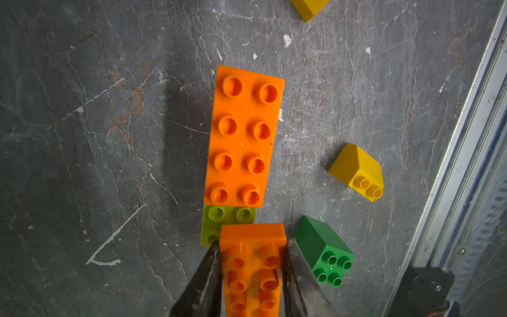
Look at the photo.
Since the green brick at x=328, y=254 won't move, the orange brick at x=249, y=93 must go to the right in the image to meet it.
In image terms, the vertical direction the orange brick at x=249, y=93 must move to reach the green brick at x=328, y=254 is down.
Compared with the orange brick at x=249, y=93, the green brick at x=328, y=254 is, in distance from the camera, farther.
